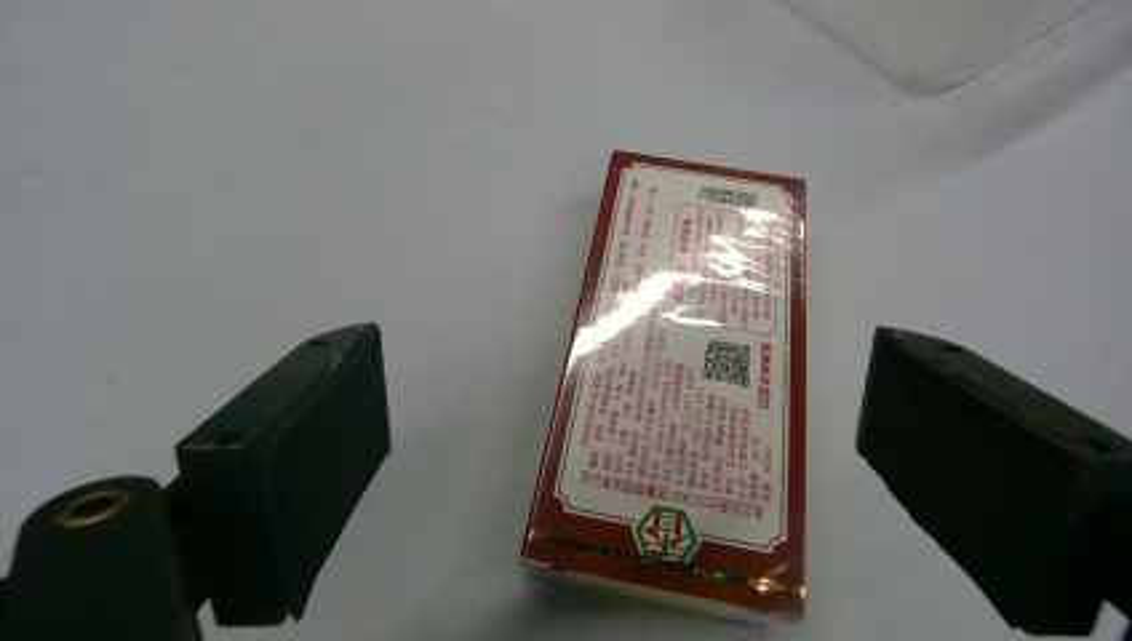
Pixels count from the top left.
[request] The box at (682, 388) width in meters?
[reply] around 0.057 m
[request] So how far away from us is the box at (682, 388) in this picture in meters?
[reply] around 0.136 m
